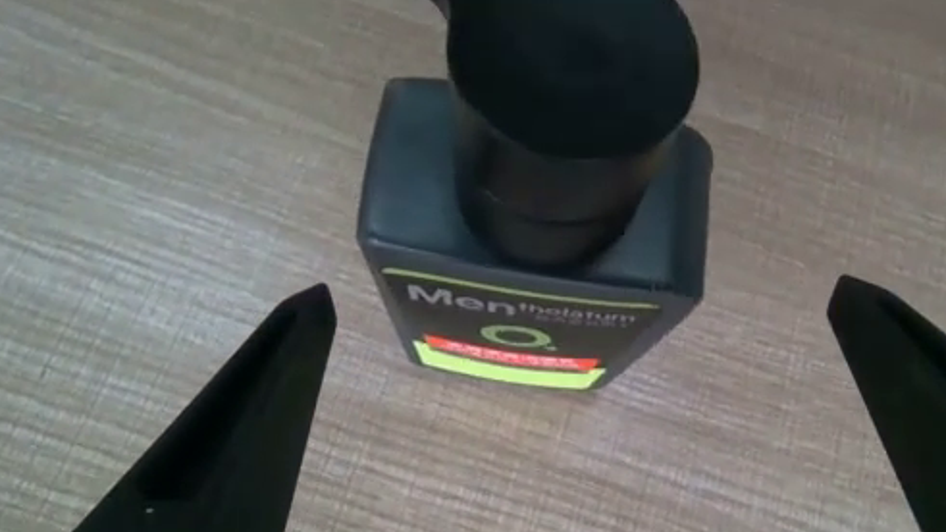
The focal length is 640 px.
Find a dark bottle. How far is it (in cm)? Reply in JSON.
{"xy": [534, 228], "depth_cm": 9.5}
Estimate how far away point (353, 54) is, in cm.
22.3
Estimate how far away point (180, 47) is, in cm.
22.0
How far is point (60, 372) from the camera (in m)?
0.194
